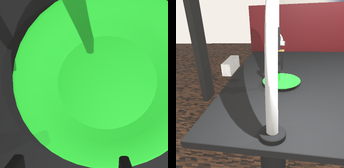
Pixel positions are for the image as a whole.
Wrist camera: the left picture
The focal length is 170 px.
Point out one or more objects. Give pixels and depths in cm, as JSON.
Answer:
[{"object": "plate", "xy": [110, 80], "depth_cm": 18.9}]

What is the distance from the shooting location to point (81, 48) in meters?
0.18

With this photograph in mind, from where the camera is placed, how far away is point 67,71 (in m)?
0.19

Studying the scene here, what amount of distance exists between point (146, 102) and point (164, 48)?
63 mm

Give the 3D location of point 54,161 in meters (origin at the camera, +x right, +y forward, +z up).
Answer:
(-0.039, 0.236, -0.106)

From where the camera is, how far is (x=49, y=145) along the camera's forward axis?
199mm

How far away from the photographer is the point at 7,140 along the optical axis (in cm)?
22.9

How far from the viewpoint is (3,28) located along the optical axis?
18.3 cm

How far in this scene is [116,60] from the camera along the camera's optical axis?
0.596ft

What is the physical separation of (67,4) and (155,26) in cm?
8.2

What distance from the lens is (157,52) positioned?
0.567ft

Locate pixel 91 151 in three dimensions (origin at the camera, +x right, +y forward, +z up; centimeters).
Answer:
(0.9, 20.7, -8.1)

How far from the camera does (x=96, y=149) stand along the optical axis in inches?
8.16
